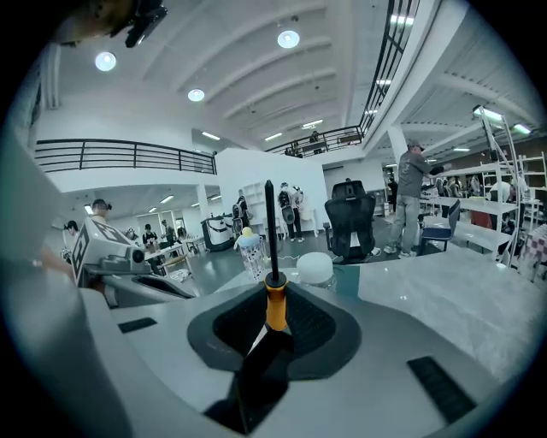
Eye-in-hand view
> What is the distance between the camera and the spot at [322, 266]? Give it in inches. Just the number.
7.5
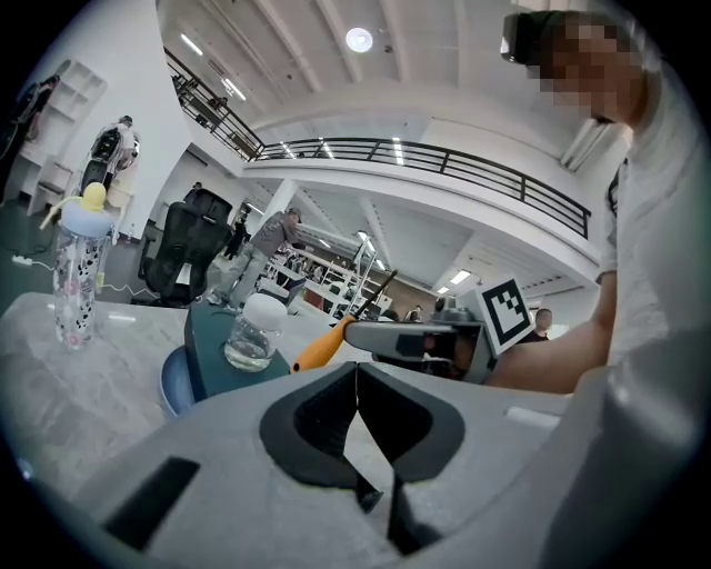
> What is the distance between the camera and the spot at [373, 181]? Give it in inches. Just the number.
89.7
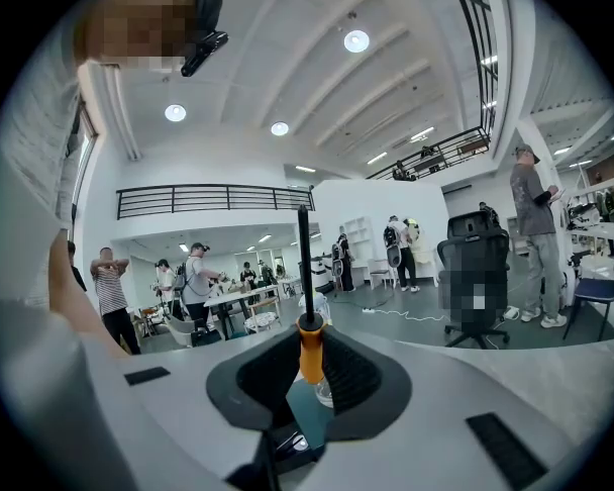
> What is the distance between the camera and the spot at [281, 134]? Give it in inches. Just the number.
164.5
